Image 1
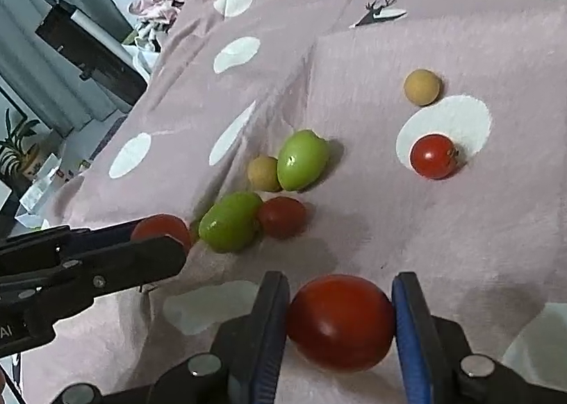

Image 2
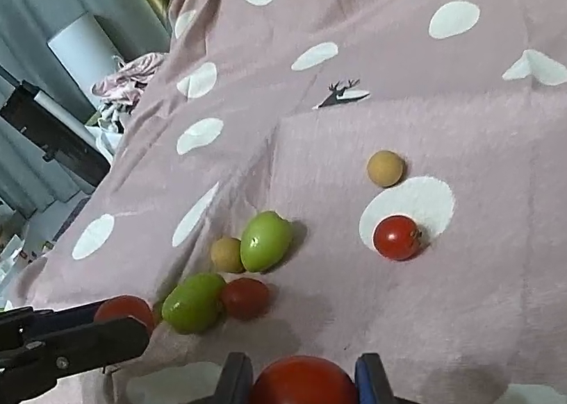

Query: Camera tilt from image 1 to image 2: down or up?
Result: up
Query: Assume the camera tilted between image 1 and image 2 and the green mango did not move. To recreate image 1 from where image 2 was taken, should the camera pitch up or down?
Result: down
